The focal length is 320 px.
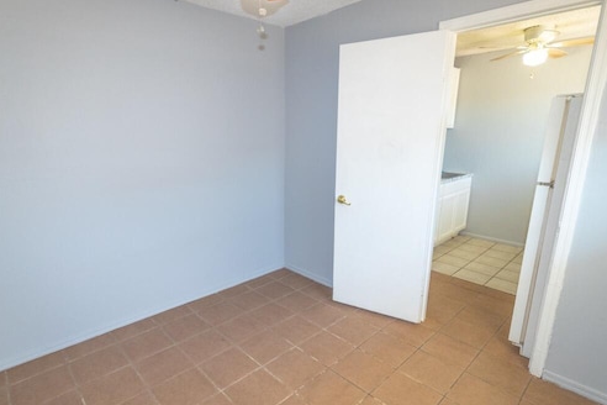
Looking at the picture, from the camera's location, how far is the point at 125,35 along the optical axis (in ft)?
7.01

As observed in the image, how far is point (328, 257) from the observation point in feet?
10.0

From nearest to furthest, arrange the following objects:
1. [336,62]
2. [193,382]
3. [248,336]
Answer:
1. [193,382]
2. [248,336]
3. [336,62]

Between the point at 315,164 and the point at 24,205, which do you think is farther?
the point at 315,164

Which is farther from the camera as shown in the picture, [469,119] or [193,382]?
[469,119]

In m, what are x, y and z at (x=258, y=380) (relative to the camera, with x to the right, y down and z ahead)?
(-0.27, 1.06, 1.87)

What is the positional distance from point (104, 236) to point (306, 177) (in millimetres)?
1759

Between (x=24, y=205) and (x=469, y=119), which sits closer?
(x=24, y=205)

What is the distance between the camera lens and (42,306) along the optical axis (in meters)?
1.98

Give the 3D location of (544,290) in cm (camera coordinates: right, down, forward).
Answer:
(139, 52, 190)

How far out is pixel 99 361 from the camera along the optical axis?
1997 mm

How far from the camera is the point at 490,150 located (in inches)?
171

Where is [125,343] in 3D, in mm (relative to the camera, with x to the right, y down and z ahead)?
(-1253, 991, 2175)

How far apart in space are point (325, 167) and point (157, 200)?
1443mm

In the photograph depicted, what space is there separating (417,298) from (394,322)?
0.28 meters

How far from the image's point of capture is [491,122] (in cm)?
431

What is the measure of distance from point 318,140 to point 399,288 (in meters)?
1.44

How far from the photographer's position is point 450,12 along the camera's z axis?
2.10 metres

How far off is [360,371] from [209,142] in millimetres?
2037

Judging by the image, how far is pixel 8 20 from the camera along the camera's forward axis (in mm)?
1727

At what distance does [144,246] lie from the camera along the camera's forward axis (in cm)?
241

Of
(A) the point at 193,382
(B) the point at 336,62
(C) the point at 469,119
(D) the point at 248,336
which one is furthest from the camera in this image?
(C) the point at 469,119

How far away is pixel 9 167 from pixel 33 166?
0.37 feet
